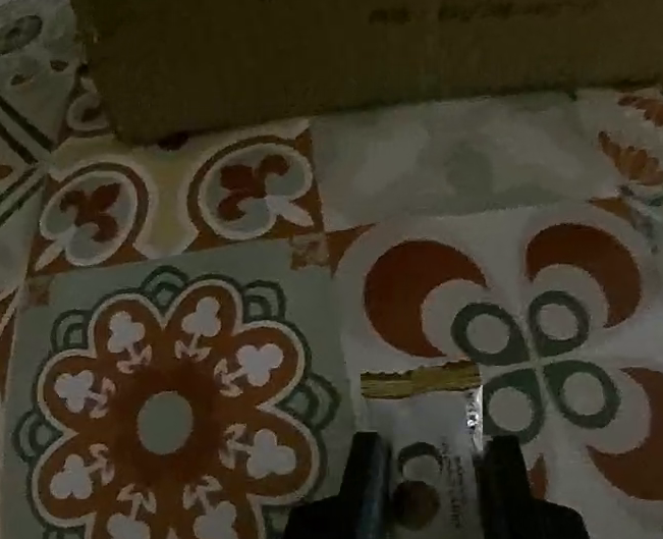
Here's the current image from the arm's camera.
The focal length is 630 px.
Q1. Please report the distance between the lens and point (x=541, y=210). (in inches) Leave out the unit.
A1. 6.8

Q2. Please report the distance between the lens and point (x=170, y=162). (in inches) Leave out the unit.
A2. 7.6

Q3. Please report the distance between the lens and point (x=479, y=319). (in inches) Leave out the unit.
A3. 6.0

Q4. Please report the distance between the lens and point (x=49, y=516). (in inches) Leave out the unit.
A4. 5.1

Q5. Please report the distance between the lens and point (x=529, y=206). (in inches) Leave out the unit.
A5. 6.8

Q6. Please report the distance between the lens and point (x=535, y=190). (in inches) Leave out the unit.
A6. 7.0

